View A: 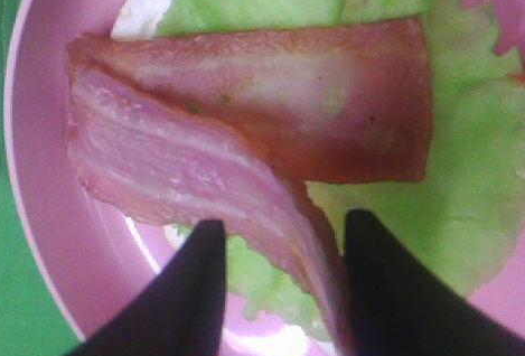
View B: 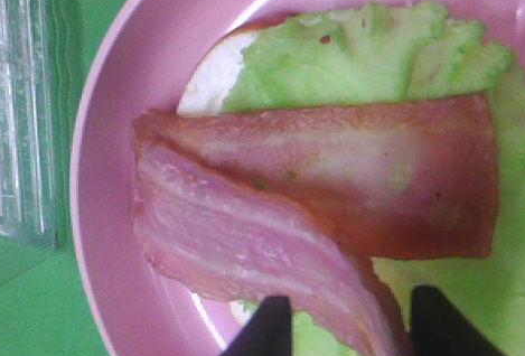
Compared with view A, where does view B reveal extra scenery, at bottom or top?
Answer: top
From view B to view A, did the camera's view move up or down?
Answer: down
